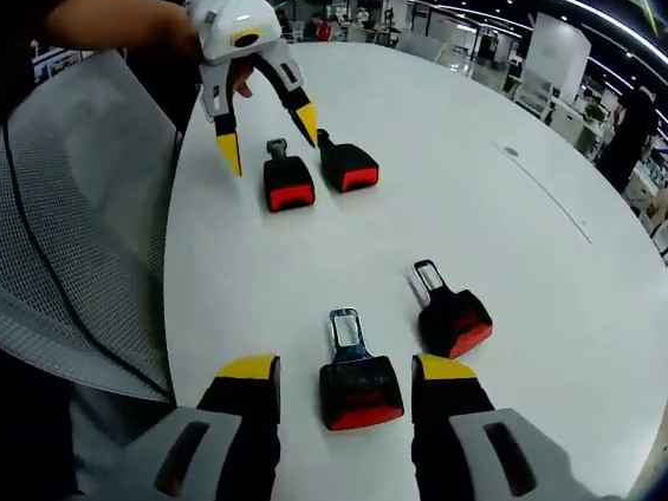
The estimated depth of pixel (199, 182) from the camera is 302 millimetres.
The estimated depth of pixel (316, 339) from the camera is 185 millimetres.
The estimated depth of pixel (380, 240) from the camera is 252 millimetres.
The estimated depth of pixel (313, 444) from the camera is 133 millimetres.
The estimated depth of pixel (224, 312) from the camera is 192 millimetres.
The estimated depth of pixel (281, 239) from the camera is 246 millimetres.
